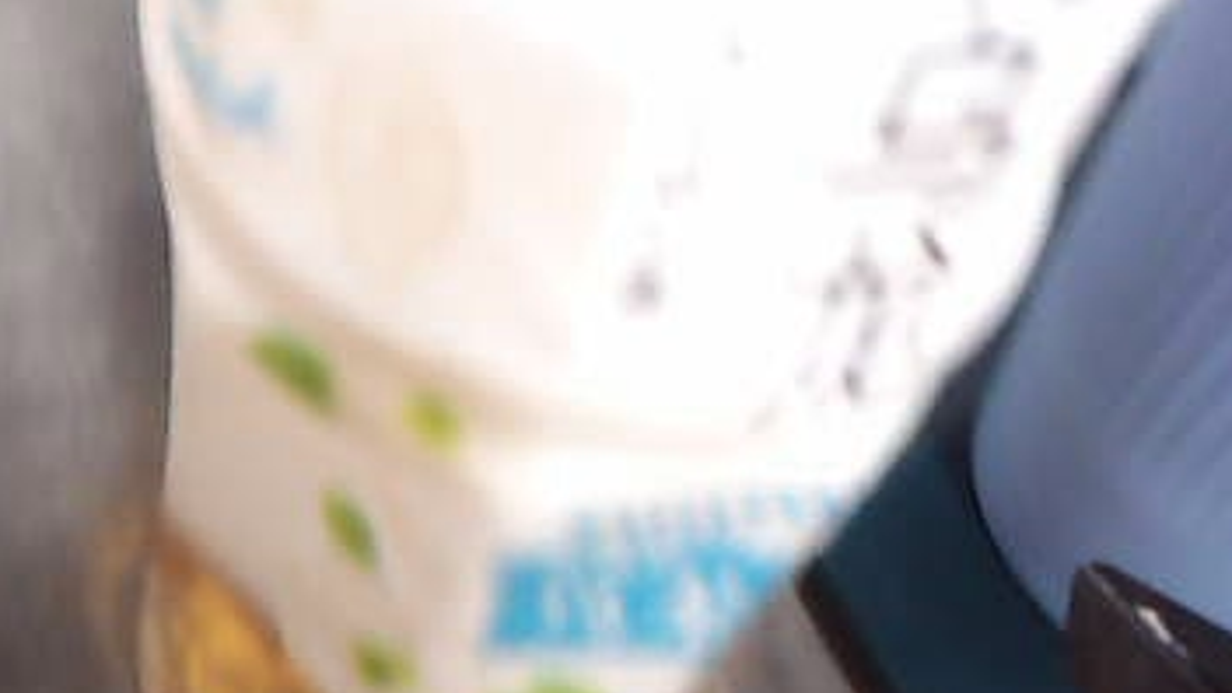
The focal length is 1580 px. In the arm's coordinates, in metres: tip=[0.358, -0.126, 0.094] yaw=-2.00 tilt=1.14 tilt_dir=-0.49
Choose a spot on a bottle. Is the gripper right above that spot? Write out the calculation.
Bottle: at (530, 134)
Where the gripper would land: (487, 661)
Gap right in the picture ≈ -0.005 m, after correcting for the viewing angle (in raw pixels, the point is right of the landing spot)
Gap up in the picture ≈ -0.006 m, after correcting for the viewing angle (in raw pixels, the point is above the landing spot)
Picture right, in the arm's axes = (cos(yaw), sin(yaw)) = (cos(-2.00), sin(-2.00)) = (-0.416, -0.909)
Picture up, in the arm's axes = (-sin(yaw), cos(yaw)) = (0.909, -0.416)
Move = gap right × picture right + gap up × picture up = -0.005 × (-0.416, -0.909) + (-0.006) × (0.909, -0.416) = (-0.003, 0.007) m
New position = tip + move = (0.358, -0.126) + (-0.003, 0.007) = (0.355, -0.119) m
Distance to move = √((-0.003)² + 0.007²) = 0.008 m
Lined up (within 0.02 m)? 0.008 < 0.02, so yes
